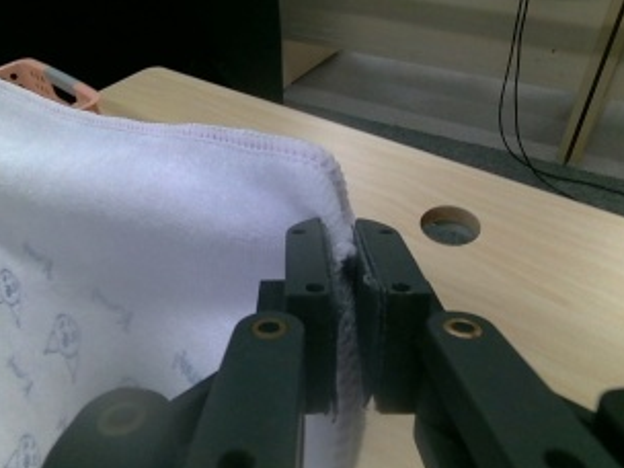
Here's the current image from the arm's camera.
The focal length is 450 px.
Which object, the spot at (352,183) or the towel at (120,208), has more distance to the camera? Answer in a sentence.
The spot at (352,183) sits farther back.

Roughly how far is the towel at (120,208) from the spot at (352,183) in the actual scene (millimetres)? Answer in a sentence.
It's about 300mm.

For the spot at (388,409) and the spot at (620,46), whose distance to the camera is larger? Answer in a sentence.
The spot at (620,46) is farther.

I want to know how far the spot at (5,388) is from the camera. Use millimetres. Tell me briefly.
187mm, roughly.

